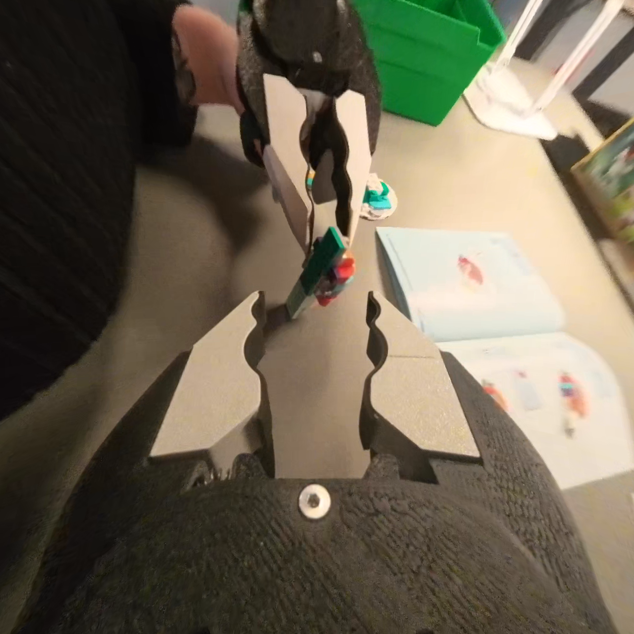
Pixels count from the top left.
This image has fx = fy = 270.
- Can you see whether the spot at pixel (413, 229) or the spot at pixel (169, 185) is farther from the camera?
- the spot at pixel (413, 229)
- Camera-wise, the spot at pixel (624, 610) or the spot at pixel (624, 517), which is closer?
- the spot at pixel (624, 610)
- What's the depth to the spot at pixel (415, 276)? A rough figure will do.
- 25 cm
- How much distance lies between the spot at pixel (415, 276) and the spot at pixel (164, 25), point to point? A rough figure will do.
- 28 cm
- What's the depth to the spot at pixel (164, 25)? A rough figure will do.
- 20 cm
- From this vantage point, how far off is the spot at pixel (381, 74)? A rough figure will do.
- 33 cm
